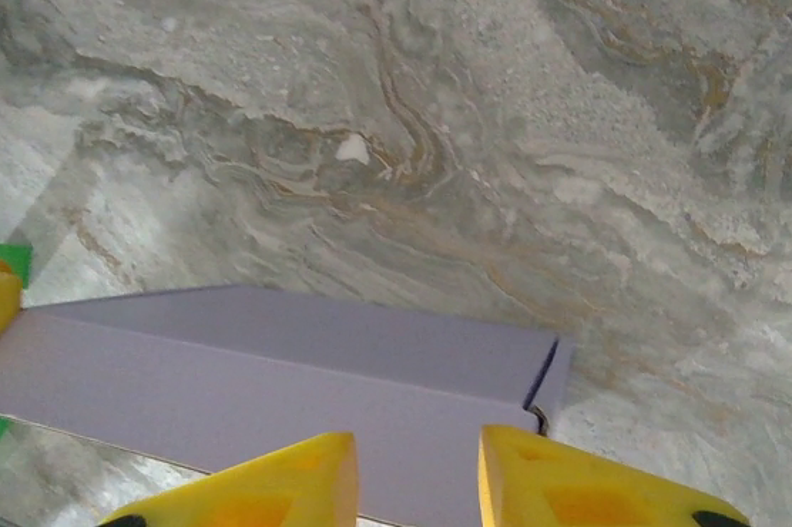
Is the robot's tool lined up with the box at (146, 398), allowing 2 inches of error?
no
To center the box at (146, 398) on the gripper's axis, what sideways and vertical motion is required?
Left: 8.5 centimeters / down: 4.7 centimeters.
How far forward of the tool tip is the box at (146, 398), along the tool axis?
About 6.9 centimeters.
